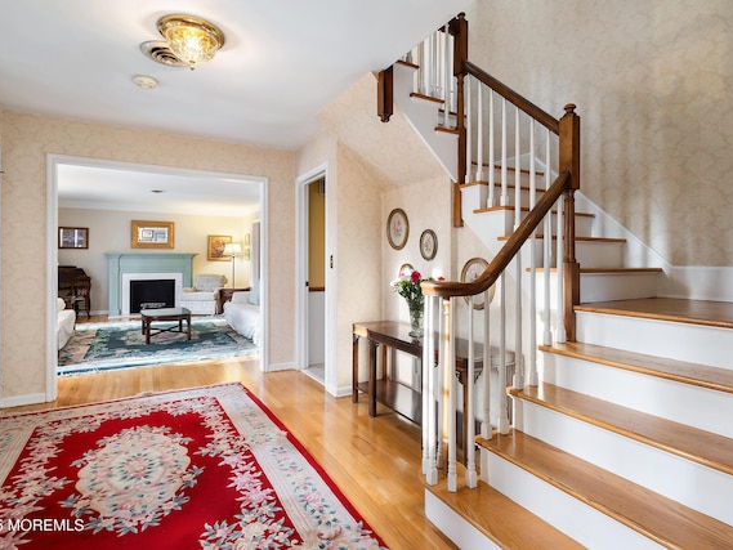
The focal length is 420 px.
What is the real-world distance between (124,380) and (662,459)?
4477 millimetres

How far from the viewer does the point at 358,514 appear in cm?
198

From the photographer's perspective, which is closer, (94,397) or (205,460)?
(205,460)

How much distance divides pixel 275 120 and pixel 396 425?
9.11 feet

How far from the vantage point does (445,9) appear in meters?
2.14

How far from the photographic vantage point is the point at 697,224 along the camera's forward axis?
2.57 m

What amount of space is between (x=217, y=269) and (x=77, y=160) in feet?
22.5

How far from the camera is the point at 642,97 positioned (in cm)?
281

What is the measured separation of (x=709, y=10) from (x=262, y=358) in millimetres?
4549

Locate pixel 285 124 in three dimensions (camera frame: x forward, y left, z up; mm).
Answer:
(3838, 744, 1381)

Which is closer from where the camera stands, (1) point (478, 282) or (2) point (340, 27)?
(1) point (478, 282)

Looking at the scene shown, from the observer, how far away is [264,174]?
4.62m

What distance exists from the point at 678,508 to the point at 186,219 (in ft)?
34.1

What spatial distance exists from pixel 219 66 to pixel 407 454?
9.10ft

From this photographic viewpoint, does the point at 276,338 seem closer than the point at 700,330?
No

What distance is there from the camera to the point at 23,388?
141 inches

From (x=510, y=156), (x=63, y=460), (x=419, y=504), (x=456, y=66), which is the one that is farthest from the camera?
(x=510, y=156)

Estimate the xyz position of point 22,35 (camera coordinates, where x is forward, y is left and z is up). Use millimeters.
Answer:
(2377, 1946, 1355)

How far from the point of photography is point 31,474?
233 centimetres

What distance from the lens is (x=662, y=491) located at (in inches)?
56.3

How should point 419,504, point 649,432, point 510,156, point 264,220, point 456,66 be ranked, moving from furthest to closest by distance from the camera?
point 264,220 > point 510,156 > point 456,66 > point 419,504 > point 649,432

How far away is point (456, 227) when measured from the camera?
318 cm

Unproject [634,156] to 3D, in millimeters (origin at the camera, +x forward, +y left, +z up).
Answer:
(2865, -1841, 813)
